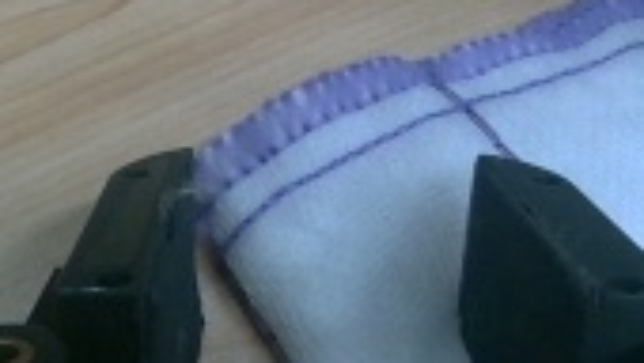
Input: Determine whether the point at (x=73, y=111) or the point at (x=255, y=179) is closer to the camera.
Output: The point at (x=255, y=179)
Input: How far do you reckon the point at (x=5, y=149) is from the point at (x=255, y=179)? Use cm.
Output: 4.1 cm
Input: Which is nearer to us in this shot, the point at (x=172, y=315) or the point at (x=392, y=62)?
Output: The point at (x=172, y=315)
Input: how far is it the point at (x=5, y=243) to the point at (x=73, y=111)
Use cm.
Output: 2.4 cm
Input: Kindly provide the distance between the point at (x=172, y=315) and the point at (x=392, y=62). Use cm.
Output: 5.2 cm
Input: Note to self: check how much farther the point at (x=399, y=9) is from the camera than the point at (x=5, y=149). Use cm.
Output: 2.7 cm
